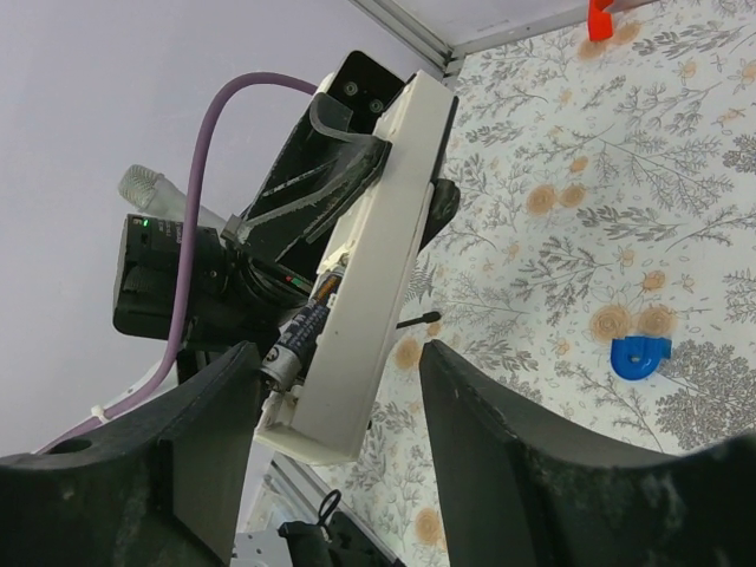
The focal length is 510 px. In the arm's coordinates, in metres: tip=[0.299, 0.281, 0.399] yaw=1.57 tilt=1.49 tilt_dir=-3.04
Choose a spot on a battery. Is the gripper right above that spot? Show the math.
Battery: pixel (287, 359)
Going straight down, the gripper lands at: (339, 351)
Offset right in the image: about -0.008 m
Offset up in the image: about -0.003 m
Image right, in the arm's axes = (cos(yaw), sin(yaw)) = (cos(1.57), sin(1.57)) = (0.001, 1.000)
Image up, in the arm's axes = (-sin(yaw), cos(yaw)) = (-1.000, 0.001)
Move = offset right * image right + offset up * image up = -0.008 * (0.001, 1.000) + (-0.003) * (-1.000, 0.001) = (0.003, -0.008) m
Goal = tip + move = (0.299, 0.281) + (0.003, -0.008) = (0.302, 0.273) m
Length of the move = sqrt(0.003^2 + (-0.008)^2) = 0.009 m
Lined up (within 0.02 m)? 0.009 < 0.02, so yes
